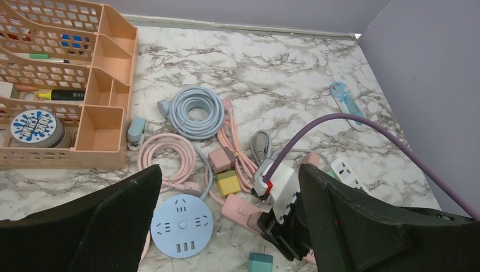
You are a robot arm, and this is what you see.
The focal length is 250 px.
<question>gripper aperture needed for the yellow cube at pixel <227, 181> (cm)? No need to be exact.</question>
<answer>Close to 4 cm.</answer>
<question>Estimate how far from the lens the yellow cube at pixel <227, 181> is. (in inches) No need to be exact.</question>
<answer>It's about 19 in away.</answer>
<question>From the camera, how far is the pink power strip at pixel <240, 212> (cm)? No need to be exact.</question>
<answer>About 47 cm from the camera.</answer>
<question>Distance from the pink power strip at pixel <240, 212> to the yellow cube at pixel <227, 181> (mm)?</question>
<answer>Close to 66 mm.</answer>
